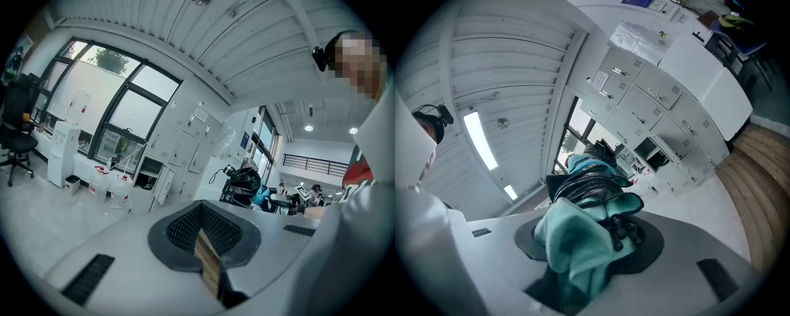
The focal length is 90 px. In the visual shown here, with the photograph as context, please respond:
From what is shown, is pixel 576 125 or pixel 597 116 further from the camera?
pixel 576 125

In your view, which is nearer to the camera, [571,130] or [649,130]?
[649,130]

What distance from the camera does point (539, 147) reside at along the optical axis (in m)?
2.858

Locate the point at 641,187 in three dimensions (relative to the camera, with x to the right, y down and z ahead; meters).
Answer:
(0.858, 0.495, 1.443)

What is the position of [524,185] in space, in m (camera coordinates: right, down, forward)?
(-2.980, 1.226, 3.507)

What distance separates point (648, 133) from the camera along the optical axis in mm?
928

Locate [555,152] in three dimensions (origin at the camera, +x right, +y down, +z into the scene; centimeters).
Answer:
(-135.5, -22.9, 330.9)

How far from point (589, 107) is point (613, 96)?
37.0 centimetres

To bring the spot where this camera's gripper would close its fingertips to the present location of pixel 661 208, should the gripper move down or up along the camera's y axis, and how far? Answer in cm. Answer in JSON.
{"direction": "down", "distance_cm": 69.3}

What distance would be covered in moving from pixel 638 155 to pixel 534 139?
263.1 cm

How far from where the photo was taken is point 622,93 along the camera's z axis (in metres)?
0.878

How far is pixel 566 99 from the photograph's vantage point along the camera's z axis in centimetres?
194.2

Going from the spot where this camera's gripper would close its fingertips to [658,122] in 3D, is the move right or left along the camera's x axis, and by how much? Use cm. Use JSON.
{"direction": "right", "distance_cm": 69.9}

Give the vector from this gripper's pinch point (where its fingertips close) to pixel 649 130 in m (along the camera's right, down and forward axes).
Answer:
(0.634, -0.359, 0.804)

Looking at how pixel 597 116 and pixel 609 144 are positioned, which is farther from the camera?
pixel 609 144

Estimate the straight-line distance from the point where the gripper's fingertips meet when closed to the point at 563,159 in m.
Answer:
3.507

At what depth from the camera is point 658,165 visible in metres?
1.081

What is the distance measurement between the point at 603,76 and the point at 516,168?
3274 millimetres

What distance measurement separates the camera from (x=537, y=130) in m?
2.276

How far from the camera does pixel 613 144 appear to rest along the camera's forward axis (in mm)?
2060

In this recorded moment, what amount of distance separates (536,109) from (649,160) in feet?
7.960

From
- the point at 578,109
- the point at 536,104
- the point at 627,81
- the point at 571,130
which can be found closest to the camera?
the point at 627,81

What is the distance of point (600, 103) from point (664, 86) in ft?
2.422

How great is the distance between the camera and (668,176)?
96.5 centimetres

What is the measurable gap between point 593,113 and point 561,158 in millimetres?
2684

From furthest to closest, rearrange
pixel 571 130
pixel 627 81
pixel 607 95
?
1. pixel 571 130
2. pixel 607 95
3. pixel 627 81

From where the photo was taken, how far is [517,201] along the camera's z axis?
3.183 meters
